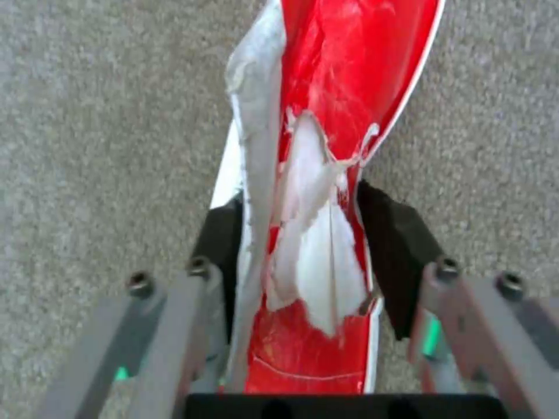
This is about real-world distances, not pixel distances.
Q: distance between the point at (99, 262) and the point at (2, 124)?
Roughly 6.5 cm.
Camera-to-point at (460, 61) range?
Roughly 12.6 cm.
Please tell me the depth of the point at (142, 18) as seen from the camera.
Roughly 12.7 cm.
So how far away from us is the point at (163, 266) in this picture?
Roughly 13.3 cm.
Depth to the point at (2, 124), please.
Roughly 13.1 cm.
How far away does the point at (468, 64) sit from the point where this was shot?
Roughly 12.6 cm.
